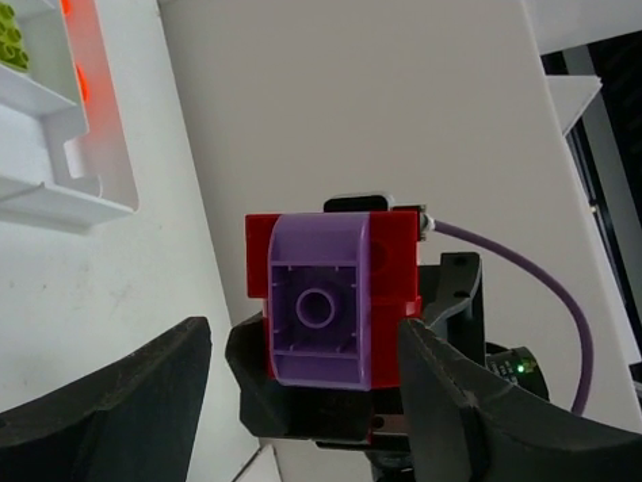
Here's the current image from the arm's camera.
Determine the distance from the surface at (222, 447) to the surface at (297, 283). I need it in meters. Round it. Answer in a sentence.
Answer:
Between the surface at (222, 447) and the surface at (297, 283), the distance is 0.50 meters.
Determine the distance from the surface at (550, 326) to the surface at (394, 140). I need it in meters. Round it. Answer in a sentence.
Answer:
Between the surface at (550, 326) and the surface at (394, 140), the distance is 0.36 meters.
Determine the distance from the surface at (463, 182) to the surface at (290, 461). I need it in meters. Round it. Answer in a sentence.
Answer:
Between the surface at (463, 182) and the surface at (290, 461), the distance is 0.49 meters.
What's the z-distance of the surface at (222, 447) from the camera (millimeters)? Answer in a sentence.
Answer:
Looking through the camera, the surface at (222, 447) is about 613 millimeters away.
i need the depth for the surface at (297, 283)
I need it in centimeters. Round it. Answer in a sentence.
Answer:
The camera is separated from the surface at (297, 283) by 18 centimeters.
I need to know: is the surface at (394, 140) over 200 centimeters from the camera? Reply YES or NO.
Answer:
NO
